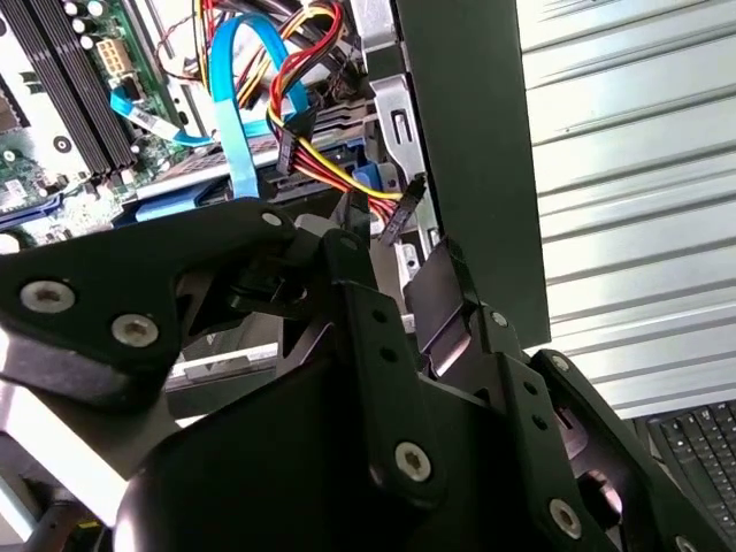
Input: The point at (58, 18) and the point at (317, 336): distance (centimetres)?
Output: Approximately 30.5 cm.
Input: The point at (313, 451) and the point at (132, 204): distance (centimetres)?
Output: Approximately 17.1 cm.
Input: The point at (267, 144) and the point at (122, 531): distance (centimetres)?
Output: Approximately 19.0 cm.
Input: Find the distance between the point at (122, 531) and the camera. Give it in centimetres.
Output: Roughly 5.1 cm from the viewpoint.
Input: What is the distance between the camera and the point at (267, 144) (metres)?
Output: The point at (267, 144) sits about 0.216 m away.
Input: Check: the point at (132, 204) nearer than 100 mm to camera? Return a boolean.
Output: false
